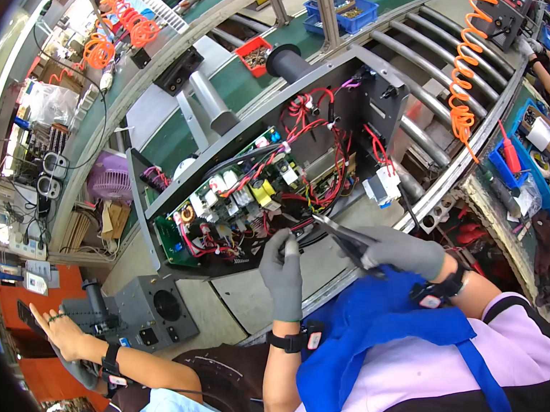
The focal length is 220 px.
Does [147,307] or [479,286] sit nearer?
[479,286]

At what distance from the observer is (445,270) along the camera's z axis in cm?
24.1

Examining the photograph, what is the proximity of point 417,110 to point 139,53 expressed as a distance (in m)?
0.95

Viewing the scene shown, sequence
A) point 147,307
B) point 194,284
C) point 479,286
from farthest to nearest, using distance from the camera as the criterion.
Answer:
point 194,284 > point 147,307 > point 479,286

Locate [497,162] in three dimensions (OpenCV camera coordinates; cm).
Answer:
(67.1, -12.4, 40.6)

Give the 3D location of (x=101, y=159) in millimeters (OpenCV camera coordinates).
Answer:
(-574, -138, 545)

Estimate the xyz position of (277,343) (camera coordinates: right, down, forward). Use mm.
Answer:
(-1, 233, 323)

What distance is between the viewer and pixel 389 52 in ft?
3.47

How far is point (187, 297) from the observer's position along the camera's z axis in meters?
0.71

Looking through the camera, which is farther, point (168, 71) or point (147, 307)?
point (168, 71)

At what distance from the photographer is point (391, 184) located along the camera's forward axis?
41.6 centimetres

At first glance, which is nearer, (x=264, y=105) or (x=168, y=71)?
(x=264, y=105)

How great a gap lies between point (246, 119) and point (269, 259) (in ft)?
0.75

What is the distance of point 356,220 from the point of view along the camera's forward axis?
1.866 feet

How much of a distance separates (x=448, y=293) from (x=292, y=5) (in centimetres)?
125.8

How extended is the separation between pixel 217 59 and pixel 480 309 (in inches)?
49.85

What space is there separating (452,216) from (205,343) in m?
1.11

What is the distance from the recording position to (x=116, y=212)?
32.20 inches

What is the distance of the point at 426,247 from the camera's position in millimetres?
249

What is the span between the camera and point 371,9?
0.59 meters

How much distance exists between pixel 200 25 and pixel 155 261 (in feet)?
1.81

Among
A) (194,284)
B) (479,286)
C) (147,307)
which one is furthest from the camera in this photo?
(194,284)

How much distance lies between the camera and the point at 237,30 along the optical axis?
1139 mm
